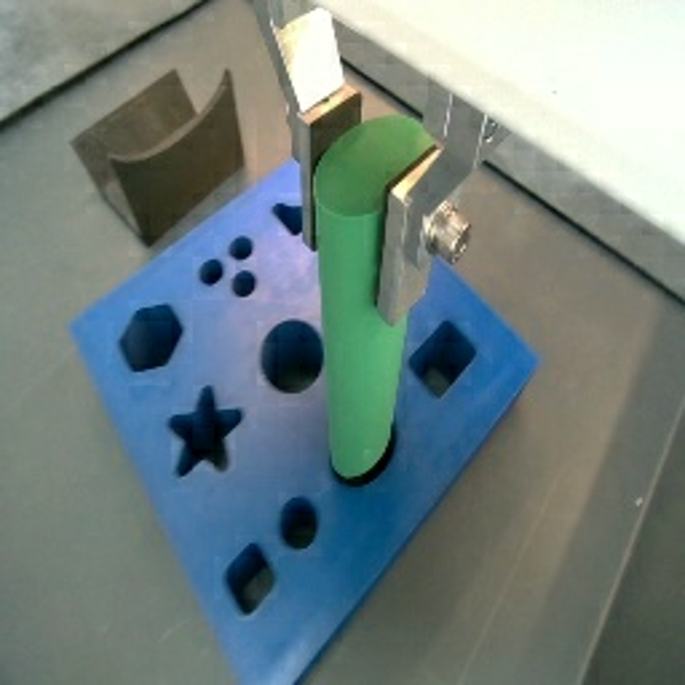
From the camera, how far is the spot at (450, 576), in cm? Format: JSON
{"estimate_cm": 26.8}
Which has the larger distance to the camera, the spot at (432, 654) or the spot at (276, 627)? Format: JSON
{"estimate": "spot at (432, 654)"}
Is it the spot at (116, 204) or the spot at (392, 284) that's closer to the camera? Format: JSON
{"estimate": "spot at (392, 284)"}
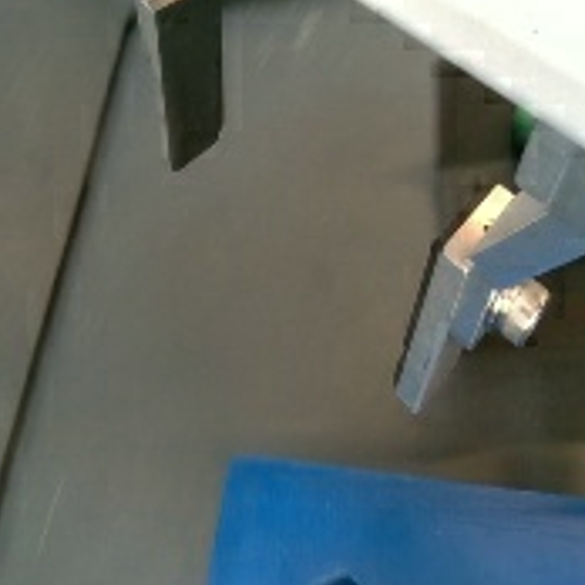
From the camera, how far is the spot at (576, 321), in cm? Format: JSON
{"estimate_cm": 21.6}
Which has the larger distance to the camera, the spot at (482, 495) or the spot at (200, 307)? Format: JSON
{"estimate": "spot at (200, 307)"}
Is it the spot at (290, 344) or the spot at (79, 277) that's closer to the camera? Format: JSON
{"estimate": "spot at (290, 344)"}
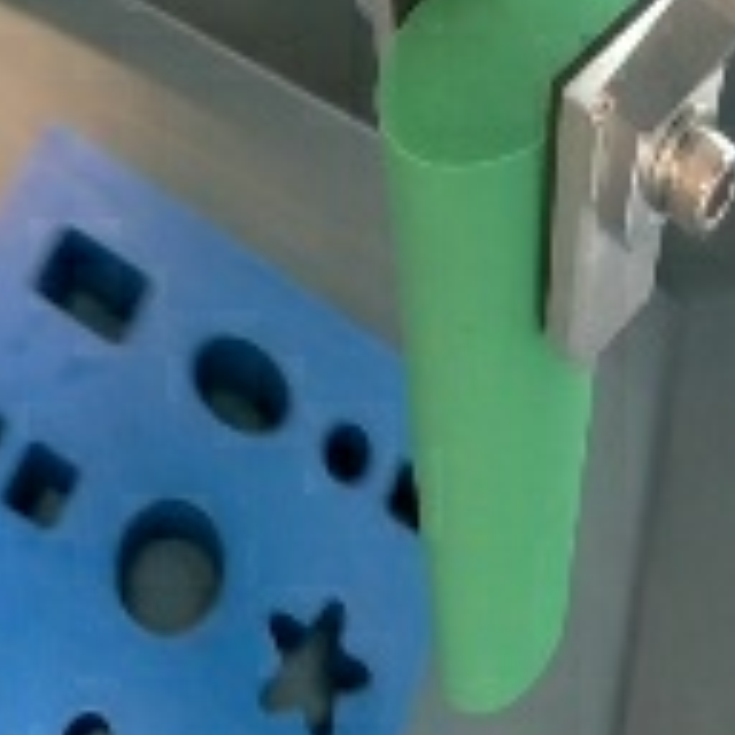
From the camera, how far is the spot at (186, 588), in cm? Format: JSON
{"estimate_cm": 41.3}
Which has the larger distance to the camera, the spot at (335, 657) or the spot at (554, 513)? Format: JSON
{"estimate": "spot at (335, 657)"}
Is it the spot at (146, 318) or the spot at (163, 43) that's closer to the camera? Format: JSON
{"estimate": "spot at (146, 318)"}
